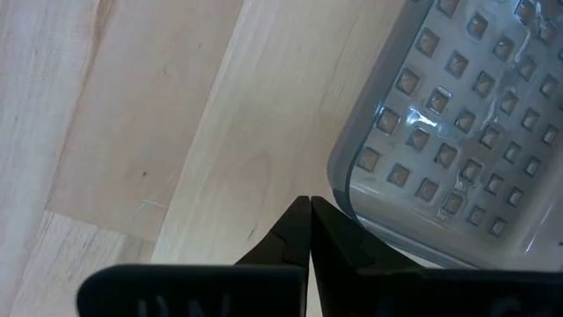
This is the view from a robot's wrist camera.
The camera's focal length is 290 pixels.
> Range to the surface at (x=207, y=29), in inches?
4.6 inches.
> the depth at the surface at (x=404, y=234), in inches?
5.4 inches.
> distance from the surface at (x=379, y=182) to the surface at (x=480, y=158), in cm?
5.3 centimeters.
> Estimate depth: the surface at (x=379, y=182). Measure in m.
0.132 meters.
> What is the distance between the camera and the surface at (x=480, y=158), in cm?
13.8 centimeters.
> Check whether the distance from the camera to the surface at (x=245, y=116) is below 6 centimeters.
Nope.
